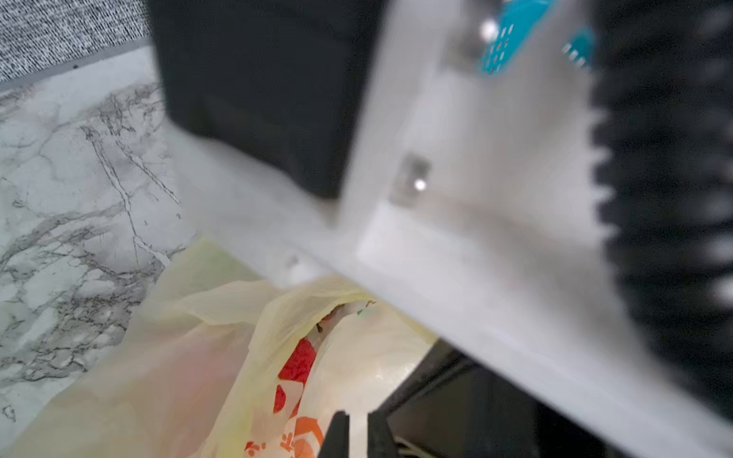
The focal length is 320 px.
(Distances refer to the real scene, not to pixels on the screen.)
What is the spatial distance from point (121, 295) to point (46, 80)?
0.277m

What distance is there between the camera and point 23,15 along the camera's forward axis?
0.355m

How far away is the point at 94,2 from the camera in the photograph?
0.381 metres

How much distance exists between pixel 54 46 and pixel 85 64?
1.88 inches

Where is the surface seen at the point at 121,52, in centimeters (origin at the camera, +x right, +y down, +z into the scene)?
(-30.7, -20.6, 39.4)

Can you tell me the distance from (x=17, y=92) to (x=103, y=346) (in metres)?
0.308

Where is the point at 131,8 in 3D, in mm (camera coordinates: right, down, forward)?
(-298, -259, 402)

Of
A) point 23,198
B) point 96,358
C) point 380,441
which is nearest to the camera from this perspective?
point 380,441

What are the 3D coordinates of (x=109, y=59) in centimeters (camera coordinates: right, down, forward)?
(-31.9, -19.6, 38.9)

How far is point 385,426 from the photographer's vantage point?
0.271 feet

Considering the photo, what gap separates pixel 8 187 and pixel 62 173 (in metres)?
0.052

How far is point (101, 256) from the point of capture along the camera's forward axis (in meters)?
0.307

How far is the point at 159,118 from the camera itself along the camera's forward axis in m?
0.368

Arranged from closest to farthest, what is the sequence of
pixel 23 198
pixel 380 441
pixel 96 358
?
pixel 380 441
pixel 96 358
pixel 23 198

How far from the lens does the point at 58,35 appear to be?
382 millimetres

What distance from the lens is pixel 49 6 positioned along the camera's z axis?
1.188ft

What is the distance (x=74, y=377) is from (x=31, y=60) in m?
0.371

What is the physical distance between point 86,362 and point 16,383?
57 mm

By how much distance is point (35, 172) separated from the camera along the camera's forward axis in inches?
12.92

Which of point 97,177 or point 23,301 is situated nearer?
point 23,301

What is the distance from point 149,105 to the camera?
372 mm

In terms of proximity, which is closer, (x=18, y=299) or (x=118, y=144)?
(x=18, y=299)
